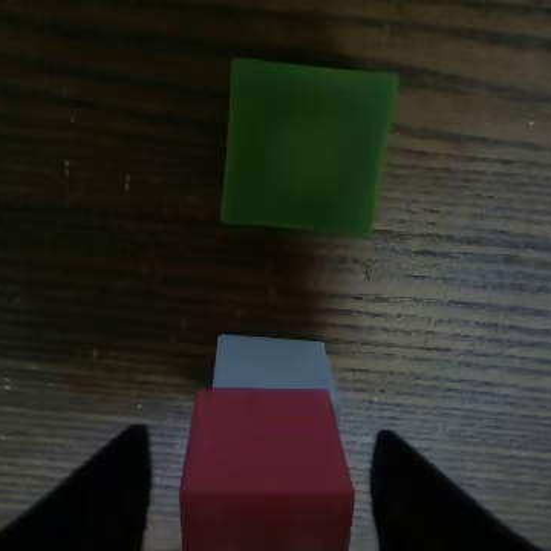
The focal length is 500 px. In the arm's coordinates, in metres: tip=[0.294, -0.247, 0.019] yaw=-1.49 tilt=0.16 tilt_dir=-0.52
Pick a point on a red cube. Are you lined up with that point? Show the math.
Red cube: at (267, 489)
Spot straight below the gripper: (251, 381)
Offset right in the picture ≈ 0.001 m
Offset up in the picture ≈ 0.013 m, after correcting for the viewing angle (in raw pixels, the point is below the landing spot)
Picture right, in the arm's axes = (cos(yaw), sin(yaw)) = (cos(-1.49), sin(-1.49)) = (0.081, -0.997)
Picture up, in the arm's axes = (-sin(yaw), cos(yaw)) = (0.997, 0.081)
Move = offset right * picture right + offset up * picture up = 0.001 * (0.081, -0.997) + 0.013 * (0.997, 0.081) = (0.013, 0.000) m
Target = tip + move = (0.294, -0.247) + (0.013, 0.000) = (0.307, -0.247) m
Distance to move = sqrt(0.013^2 + 0.000^2) = 0.013 m
Lined up (within 0.02 m)? 0.013 < 0.02, so yes
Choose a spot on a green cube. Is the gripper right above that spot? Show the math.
Green cube: at (311, 112)
Spot straight below the gripper: (251, 381)
Offset right in the picture ≈ 0.009 m
Offset up in the picture ≈ 0.063 m
Picture right, in the arm's axes = (cos(yaw), sin(yaw)) = (cos(-1.49), sin(-1.49)) = (0.081, -0.997)
Picture up, in the arm's axes = (-sin(yaw), cos(yaw)) = (0.997, 0.081)
Move = offset right * picture right + offset up * picture up = 0.009 * (0.081, -0.997) + 0.063 * (0.997, 0.081) = (0.064, -0.004) m
Target = tip + move = (0.294, -0.247) + (0.064, -0.004) = (0.358, -0.251) m
Distance to move = sqrt(0.064^2 + (-0.004)^2) = 0.064 m
Lined up (within 0.02 m)? 0.064 >= 0.02, so no
